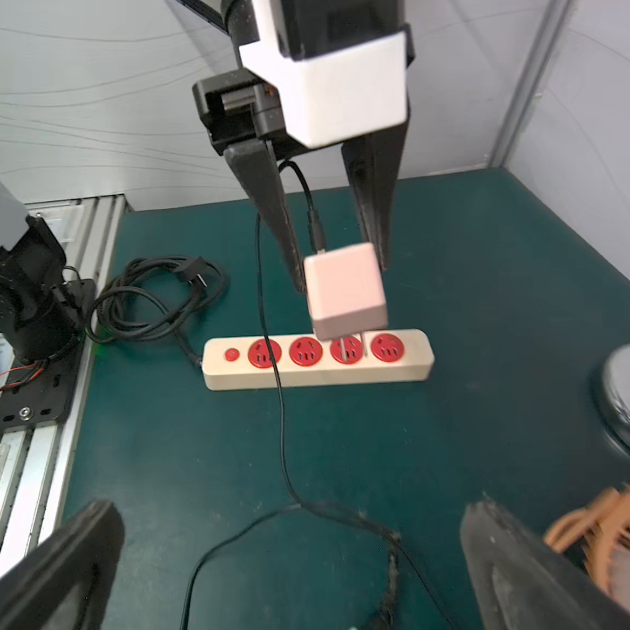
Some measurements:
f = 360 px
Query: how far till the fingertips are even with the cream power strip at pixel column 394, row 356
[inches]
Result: Something like 10.9 in.
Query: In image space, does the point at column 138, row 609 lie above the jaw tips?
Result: No.
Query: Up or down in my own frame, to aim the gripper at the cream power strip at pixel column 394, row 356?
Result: Go down.
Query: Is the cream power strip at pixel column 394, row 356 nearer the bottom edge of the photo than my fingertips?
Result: No.
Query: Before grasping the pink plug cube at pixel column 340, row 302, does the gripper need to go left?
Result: No.
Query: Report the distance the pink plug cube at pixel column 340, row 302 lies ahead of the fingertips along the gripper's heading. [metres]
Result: Something like 0.104 m.
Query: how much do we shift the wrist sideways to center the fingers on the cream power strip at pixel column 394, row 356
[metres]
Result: That's 0.117 m right.
